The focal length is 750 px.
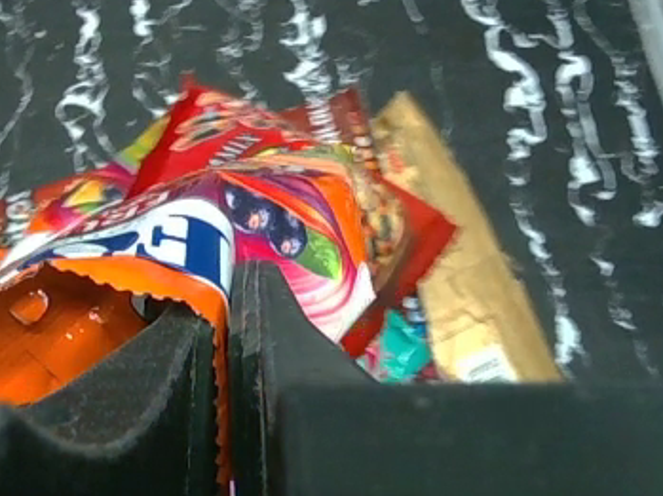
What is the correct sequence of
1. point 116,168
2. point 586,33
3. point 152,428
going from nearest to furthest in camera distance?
1. point 152,428
2. point 116,168
3. point 586,33

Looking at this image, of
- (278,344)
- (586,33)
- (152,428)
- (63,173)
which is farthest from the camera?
(586,33)

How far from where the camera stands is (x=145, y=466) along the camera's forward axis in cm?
6.1

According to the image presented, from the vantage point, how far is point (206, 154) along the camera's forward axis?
285 mm

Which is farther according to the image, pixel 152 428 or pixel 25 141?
pixel 25 141

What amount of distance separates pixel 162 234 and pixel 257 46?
1.213 ft

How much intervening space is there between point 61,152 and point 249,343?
14.23 inches

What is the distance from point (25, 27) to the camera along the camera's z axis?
1.467 feet

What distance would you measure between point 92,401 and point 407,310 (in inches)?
11.14

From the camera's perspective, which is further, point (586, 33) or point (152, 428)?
point (586, 33)

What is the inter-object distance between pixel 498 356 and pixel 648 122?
23.1 cm

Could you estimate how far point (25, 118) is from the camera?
429 millimetres

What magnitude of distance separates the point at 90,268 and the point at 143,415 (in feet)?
0.154

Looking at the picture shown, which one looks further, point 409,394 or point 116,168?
point 116,168

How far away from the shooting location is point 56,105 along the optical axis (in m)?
0.435

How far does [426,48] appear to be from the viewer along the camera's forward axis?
490 mm

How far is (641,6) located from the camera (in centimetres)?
53.3

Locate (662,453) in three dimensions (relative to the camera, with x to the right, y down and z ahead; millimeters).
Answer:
(15, 9, 35)

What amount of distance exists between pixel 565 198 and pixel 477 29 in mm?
129

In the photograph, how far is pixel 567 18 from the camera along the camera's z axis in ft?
1.700

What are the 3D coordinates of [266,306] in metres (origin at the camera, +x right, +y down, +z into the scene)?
(-0.010, 0.009, 0.114)

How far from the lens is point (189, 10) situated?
18.53 inches

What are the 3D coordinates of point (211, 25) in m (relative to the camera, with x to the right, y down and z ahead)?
(-0.077, -0.143, 0.470)
